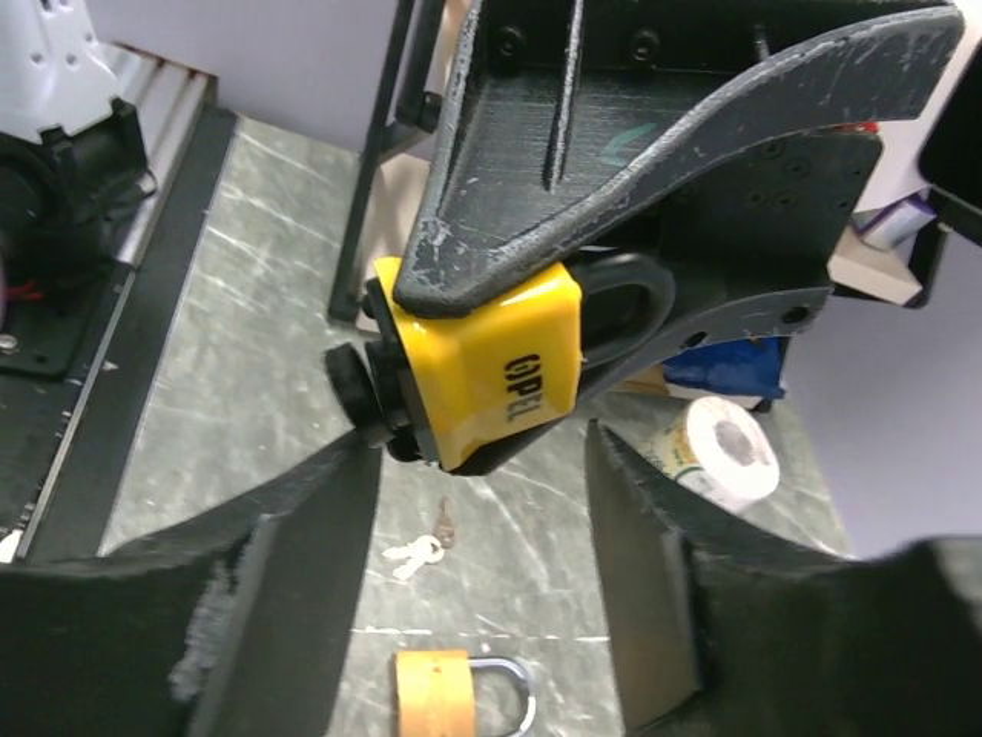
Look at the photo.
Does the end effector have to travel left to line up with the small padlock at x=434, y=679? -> yep
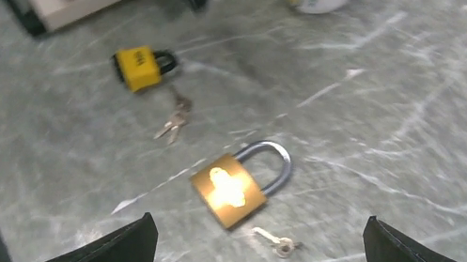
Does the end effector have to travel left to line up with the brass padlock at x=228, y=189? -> yep
